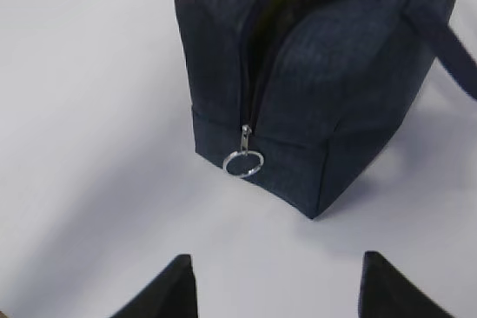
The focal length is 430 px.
- Is the bag located at (304, 86) less than 300 mm away from the gripper tips or not? Format: JSON
- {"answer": true}
